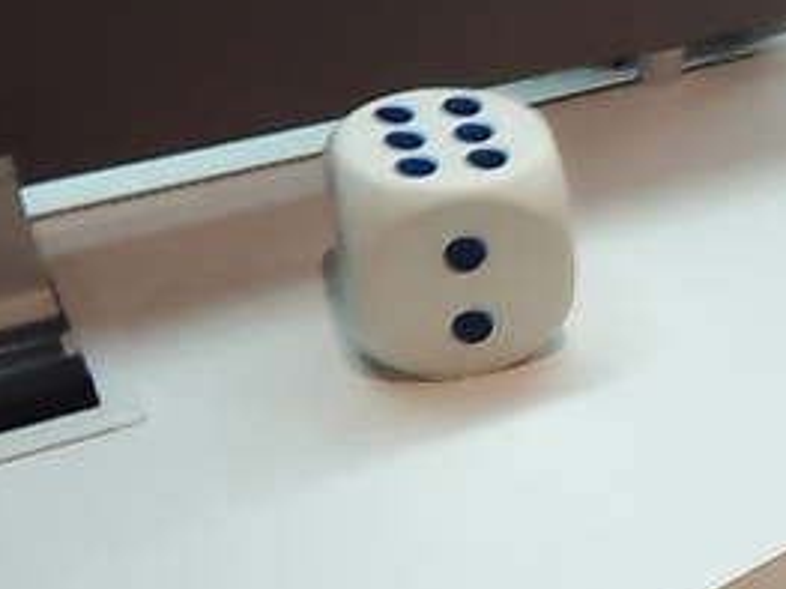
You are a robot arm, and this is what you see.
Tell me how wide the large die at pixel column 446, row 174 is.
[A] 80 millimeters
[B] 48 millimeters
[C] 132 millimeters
[A] 80 millimeters
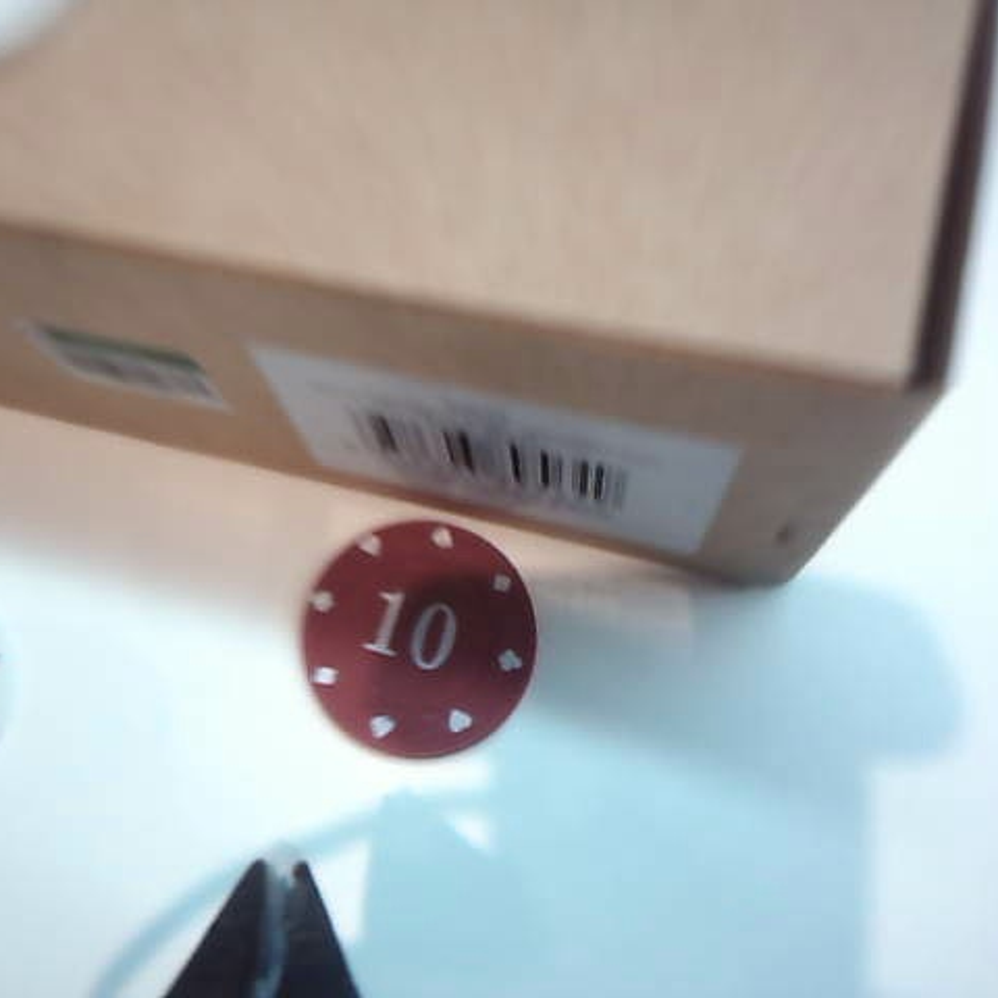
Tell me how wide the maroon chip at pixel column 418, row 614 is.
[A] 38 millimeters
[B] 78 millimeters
[A] 38 millimeters
